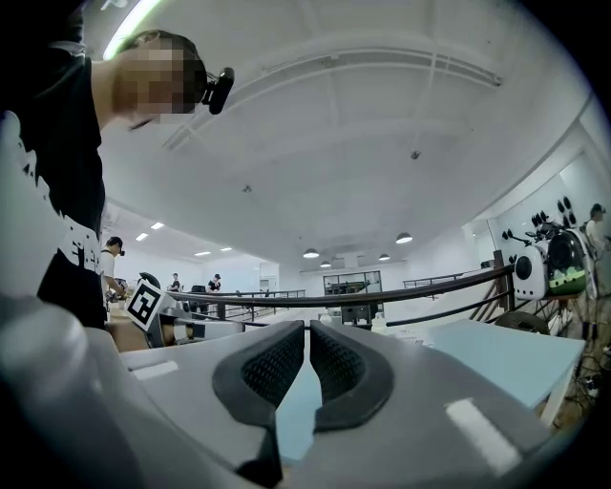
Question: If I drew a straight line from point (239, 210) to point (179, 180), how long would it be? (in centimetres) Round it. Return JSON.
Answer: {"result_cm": 161}

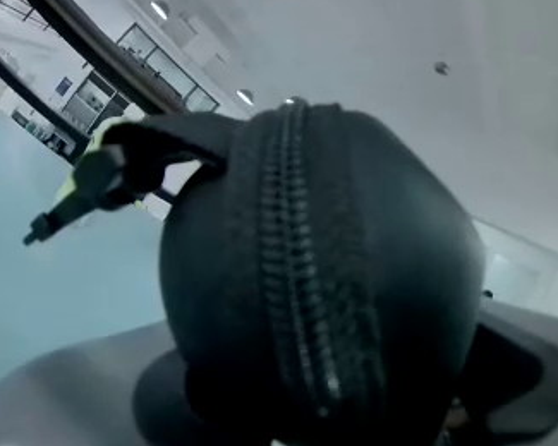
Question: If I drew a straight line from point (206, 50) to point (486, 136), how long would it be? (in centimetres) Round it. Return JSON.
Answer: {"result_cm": 651}

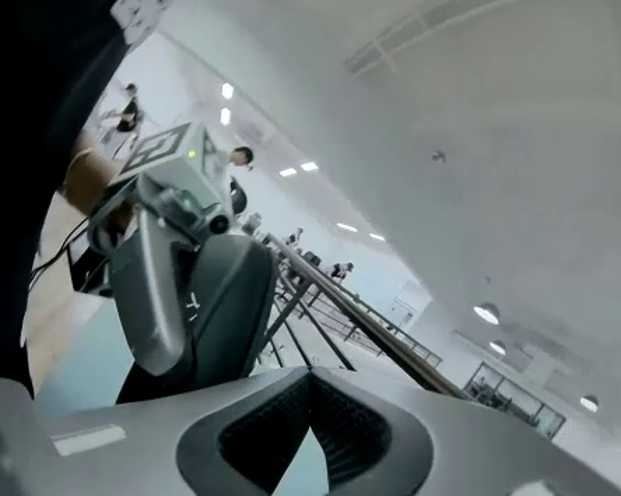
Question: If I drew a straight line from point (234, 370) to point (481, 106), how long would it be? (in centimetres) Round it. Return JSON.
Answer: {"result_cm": 309}

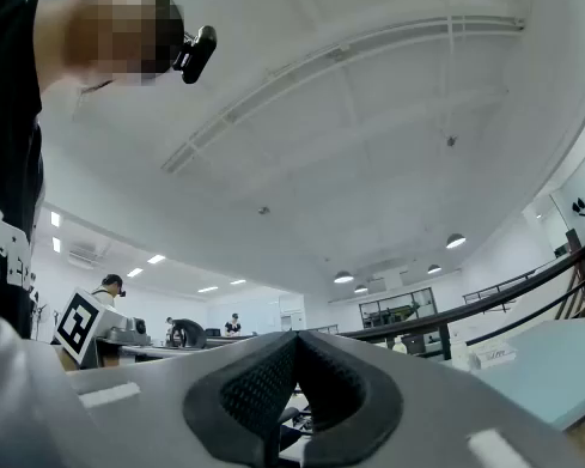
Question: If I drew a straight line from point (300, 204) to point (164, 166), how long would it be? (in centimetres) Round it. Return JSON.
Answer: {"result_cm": 265}

